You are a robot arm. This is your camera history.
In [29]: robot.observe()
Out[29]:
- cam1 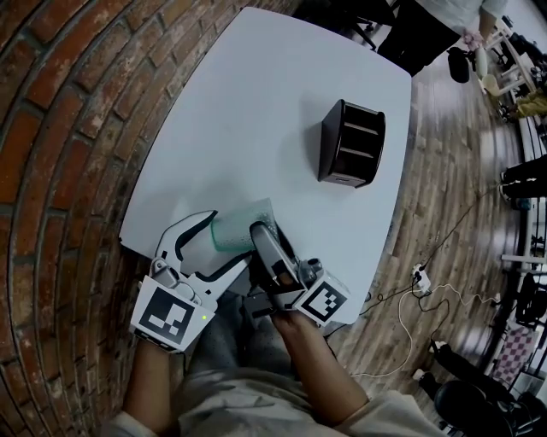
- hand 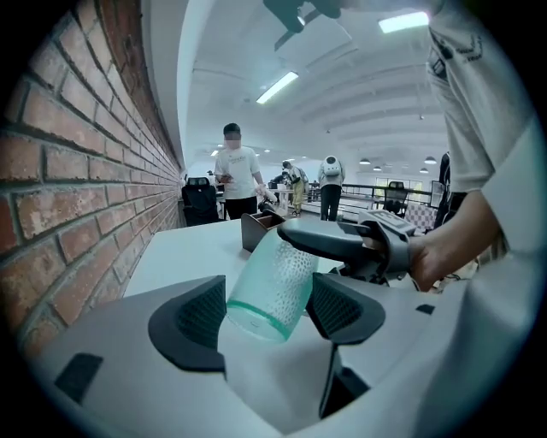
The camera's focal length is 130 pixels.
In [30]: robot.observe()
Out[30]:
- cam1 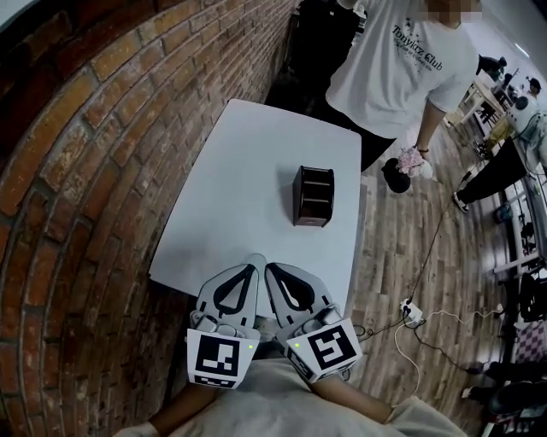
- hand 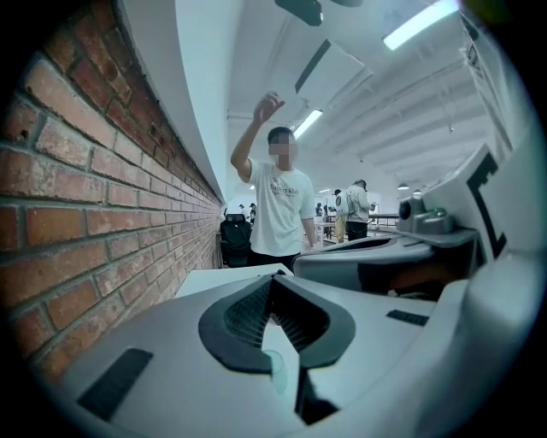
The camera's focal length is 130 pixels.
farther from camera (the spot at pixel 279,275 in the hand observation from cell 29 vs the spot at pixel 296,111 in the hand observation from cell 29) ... The spot at pixel 296,111 in the hand observation from cell 29
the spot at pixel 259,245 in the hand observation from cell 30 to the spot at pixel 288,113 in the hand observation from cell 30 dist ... 239 cm
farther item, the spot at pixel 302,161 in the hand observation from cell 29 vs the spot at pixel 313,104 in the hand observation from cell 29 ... The spot at pixel 302,161 in the hand observation from cell 29
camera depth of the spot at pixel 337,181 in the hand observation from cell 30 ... 405 cm
